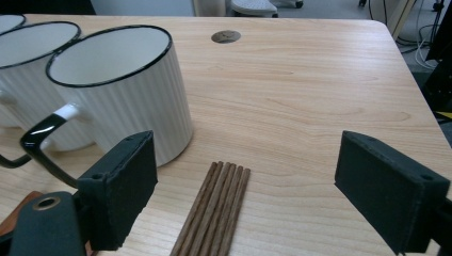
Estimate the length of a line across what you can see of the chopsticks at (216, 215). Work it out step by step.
Actual span ≈ 3.5 cm
Edges: (193, 205), (236, 224)
Apparent span = √((236 - 193)² + (224 - 205)²) = 47 px
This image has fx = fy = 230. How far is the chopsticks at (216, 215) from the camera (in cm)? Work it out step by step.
Distance = focal length × actual span / apparent span = 230 × 3.5 / 47 = 17.1 cm
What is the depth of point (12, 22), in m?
0.250
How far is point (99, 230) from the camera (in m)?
0.066
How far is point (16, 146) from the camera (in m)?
0.240
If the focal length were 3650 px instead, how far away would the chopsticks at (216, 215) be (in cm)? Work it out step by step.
Distance = focal length × actual span / apparent span = 3650 × 3.5 / 47 = 271.8 cm
